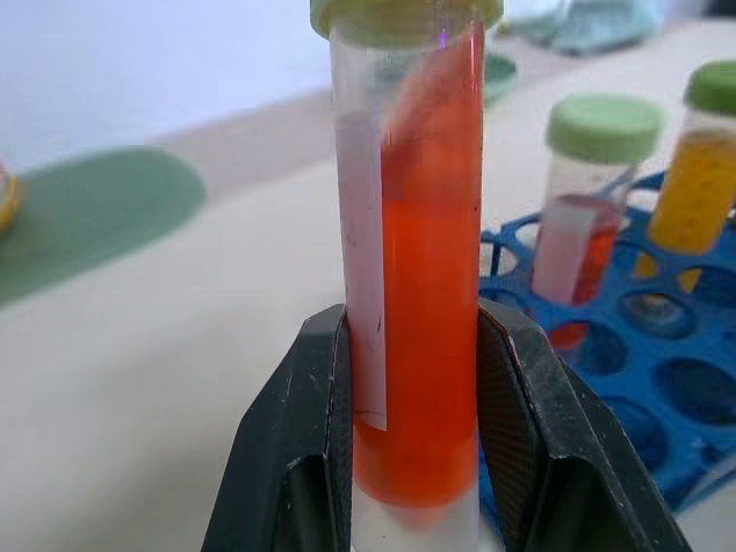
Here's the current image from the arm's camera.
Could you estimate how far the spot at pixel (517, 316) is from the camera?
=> Approximately 8.3cm.
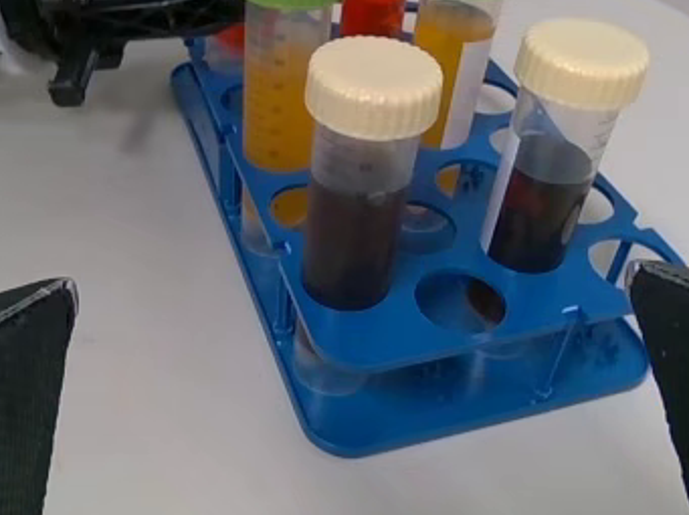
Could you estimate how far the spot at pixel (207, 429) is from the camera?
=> Approximately 25.3cm.
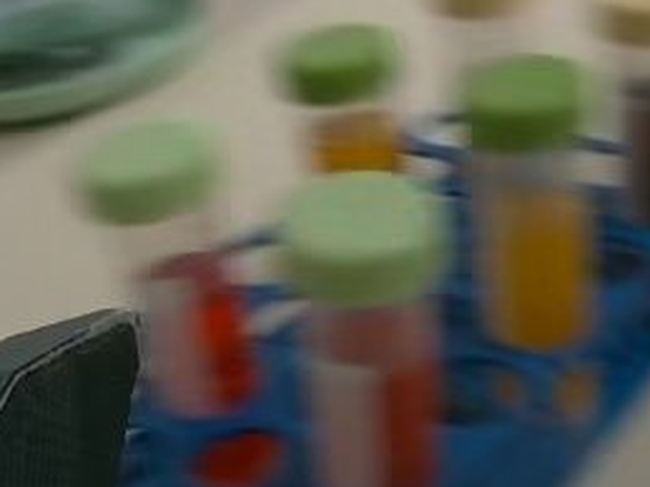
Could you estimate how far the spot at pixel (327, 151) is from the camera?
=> Approximately 29.2cm.
